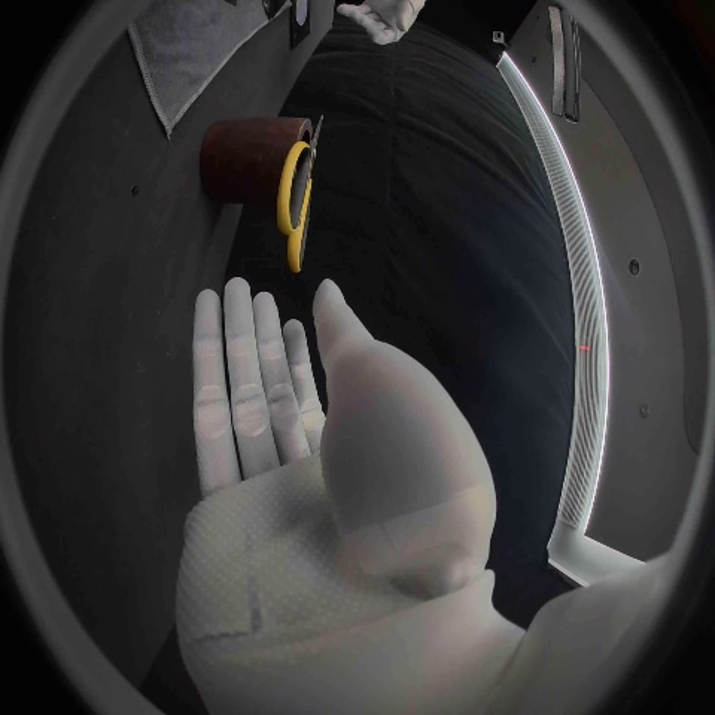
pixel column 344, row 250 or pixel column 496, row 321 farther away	pixel column 496, row 321
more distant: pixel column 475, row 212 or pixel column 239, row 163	pixel column 475, row 212
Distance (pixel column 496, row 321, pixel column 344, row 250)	67.6 cm
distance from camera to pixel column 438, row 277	69.2 cm
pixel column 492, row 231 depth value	74.3 cm
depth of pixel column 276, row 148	14.2 cm
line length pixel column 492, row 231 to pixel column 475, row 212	11.1 cm
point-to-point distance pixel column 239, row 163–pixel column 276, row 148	4.2 cm
